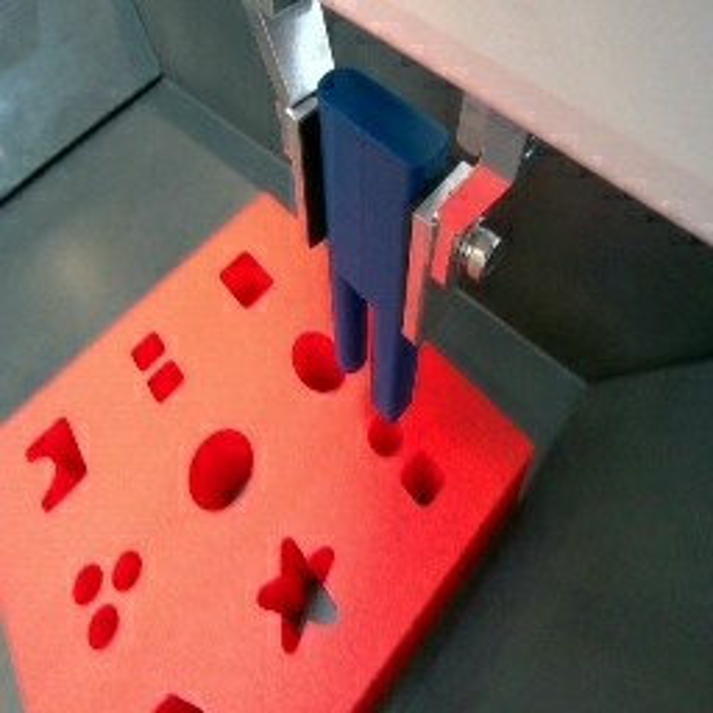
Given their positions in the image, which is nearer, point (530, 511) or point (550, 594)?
point (550, 594)

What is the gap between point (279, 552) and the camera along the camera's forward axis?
204 mm

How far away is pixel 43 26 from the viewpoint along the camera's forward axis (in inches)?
19.03

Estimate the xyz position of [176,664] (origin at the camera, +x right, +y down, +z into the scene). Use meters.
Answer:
(-0.076, 0.102, 0.190)

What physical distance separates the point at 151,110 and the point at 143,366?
33.0cm

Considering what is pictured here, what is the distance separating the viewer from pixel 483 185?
101mm

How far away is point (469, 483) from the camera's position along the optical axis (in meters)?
0.206

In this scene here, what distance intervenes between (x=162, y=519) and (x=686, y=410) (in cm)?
25.5

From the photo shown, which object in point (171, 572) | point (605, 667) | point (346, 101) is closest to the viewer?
point (346, 101)

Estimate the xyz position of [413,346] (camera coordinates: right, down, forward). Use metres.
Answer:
(0.023, -0.002, 0.151)

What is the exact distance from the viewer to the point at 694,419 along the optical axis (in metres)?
0.191

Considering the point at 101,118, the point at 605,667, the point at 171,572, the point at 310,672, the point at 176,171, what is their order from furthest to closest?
the point at 101,118 → the point at 176,171 → the point at 171,572 → the point at 310,672 → the point at 605,667

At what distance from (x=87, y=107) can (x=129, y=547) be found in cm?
44.3

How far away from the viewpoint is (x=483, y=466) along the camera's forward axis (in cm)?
20.9

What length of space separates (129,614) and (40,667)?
42mm

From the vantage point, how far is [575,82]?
0.217 ft

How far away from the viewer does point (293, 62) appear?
12.1cm

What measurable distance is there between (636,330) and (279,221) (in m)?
0.226

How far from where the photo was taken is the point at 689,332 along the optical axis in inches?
8.47

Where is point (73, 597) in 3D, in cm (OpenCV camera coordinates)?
(-13.4, 8.8, 21.0)

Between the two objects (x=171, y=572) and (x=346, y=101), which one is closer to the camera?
(x=346, y=101)

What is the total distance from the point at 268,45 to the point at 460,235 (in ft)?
0.215

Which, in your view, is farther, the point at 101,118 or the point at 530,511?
the point at 101,118
